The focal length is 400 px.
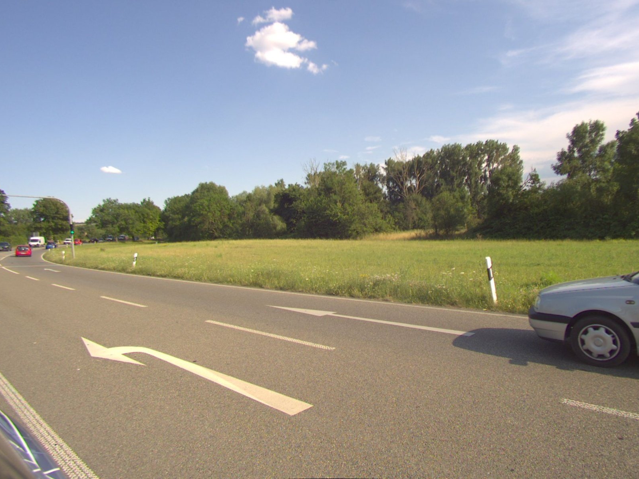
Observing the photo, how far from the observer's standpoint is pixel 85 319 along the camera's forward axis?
8.38 meters

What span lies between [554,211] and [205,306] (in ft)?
126

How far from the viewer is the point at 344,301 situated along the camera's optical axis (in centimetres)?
971

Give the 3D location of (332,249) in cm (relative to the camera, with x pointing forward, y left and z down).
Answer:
(3042, -106, 72)

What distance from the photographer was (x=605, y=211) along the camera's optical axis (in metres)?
34.9

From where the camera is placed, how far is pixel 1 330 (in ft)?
24.7

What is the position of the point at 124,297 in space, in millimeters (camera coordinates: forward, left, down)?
(12007, 5732, 1654)

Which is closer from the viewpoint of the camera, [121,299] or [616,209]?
[121,299]

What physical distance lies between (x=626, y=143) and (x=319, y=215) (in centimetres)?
4432

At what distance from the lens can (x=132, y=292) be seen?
13.2 m

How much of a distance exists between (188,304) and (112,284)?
7.77 meters

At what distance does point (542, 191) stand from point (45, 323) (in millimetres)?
40504

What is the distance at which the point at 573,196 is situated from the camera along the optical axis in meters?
36.2

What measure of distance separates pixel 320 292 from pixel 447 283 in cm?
352

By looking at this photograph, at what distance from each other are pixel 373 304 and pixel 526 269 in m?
6.85

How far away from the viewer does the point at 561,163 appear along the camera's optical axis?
41446mm

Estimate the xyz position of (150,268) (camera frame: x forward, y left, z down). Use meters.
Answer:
(20.18, 8.40, 1.42)

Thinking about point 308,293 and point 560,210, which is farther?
point 560,210

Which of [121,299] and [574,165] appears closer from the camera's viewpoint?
[121,299]

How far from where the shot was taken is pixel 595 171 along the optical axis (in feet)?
135

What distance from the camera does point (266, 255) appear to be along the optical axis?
2685cm

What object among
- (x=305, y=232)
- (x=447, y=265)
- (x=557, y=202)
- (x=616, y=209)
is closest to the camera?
(x=447, y=265)

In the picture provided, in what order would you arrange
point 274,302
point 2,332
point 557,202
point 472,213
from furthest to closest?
point 472,213 → point 557,202 → point 274,302 → point 2,332
